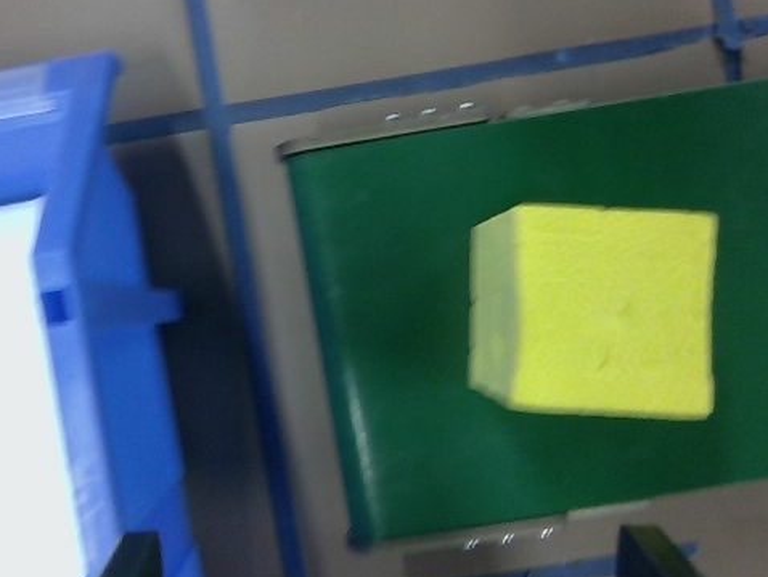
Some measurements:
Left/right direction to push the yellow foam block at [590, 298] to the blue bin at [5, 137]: left.
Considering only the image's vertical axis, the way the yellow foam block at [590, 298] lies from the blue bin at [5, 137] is down.
